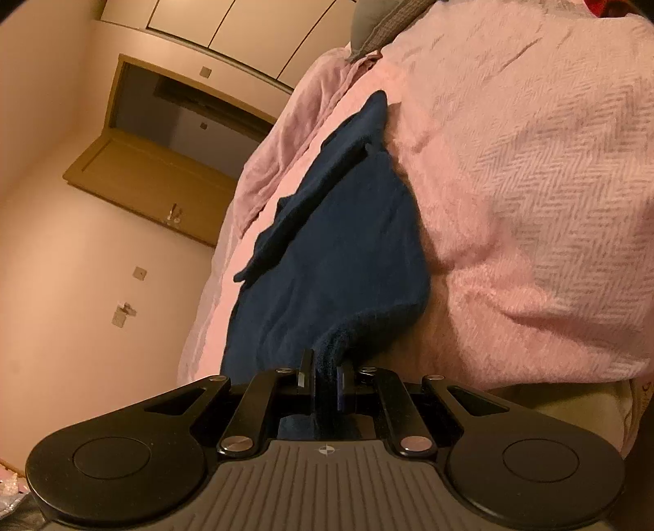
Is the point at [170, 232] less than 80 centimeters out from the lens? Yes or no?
no
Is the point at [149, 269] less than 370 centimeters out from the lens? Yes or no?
yes
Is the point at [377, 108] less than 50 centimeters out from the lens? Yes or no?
yes
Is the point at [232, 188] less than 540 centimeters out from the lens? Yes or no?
yes
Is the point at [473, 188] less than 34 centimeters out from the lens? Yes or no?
yes
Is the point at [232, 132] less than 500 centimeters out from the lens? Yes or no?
yes
